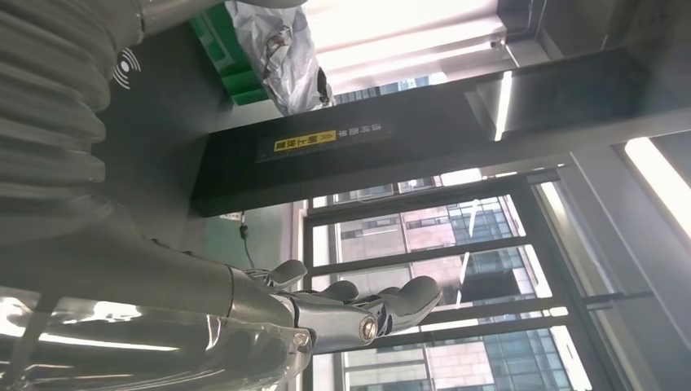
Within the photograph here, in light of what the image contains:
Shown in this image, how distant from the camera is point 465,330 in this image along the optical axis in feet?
8.843

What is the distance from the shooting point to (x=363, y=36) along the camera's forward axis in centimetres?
351.3

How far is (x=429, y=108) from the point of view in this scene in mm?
486

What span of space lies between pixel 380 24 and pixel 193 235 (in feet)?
11.423

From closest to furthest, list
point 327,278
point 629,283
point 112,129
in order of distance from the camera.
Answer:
point 112,129 → point 629,283 → point 327,278

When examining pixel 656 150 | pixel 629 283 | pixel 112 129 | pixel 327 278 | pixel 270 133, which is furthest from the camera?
pixel 327 278

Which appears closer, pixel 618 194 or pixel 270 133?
pixel 270 133

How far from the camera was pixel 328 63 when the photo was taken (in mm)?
3750

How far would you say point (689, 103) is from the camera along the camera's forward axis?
1.298ft

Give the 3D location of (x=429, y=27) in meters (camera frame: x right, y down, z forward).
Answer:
(0.836, -1.691, 3.406)

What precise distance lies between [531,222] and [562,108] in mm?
2915

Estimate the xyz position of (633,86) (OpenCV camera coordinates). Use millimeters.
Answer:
(360, -141, 431)

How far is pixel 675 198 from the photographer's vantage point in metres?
1.621

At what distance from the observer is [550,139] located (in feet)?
1.390

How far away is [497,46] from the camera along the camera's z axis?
135.30 inches

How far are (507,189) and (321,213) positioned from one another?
1848 millimetres

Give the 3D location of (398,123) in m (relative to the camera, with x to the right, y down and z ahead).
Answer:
(0.074, -0.106, 0.481)

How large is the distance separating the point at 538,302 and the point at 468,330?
559 millimetres

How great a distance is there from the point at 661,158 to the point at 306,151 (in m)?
2.002

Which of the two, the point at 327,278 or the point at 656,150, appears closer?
the point at 656,150

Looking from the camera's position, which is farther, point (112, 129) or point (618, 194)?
point (618, 194)

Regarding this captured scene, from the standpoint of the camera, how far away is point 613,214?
94.87 inches

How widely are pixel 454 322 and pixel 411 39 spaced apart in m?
2.692
